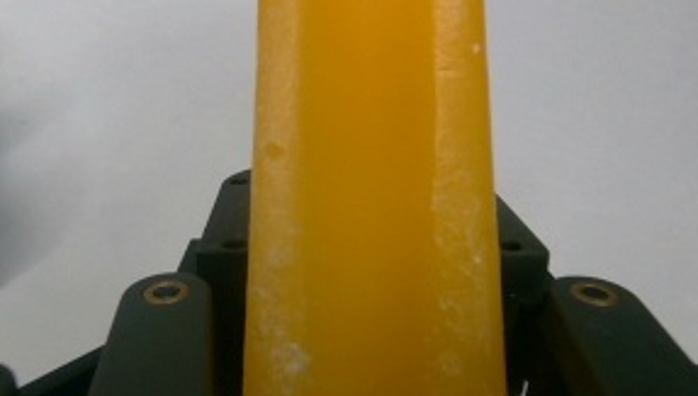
Q: how far away is the bar at x=373, y=115 from the camera in this shot
A) 8cm
B) 2cm
C) 4cm
D) 1cm
A: A
Q: Find the difference in distance from the camera, the spot at pixel x=137, y=120 versus the spot at pixel x=156, y=317.
A) 7cm
B) 15cm
C) 33cm
A: B
Q: Give the depth of the spot at pixel x=186, y=30 relative to the camera.
A) 8cm
B) 24cm
C) 43cm
D) 14cm
A: B
Q: Find the distance between the spot at pixel x=375, y=280 and the camera.
A) 11cm
B) 5cm
C) 7cm
A: C
Q: Depth of the spot at pixel x=650, y=25 from the viewer?
A) 46cm
B) 28cm
C) 16cm
D) 78cm
A: B
Q: Find the depth of the spot at pixel x=436, y=176.
A) 4cm
B) 8cm
C) 2cm
A: B
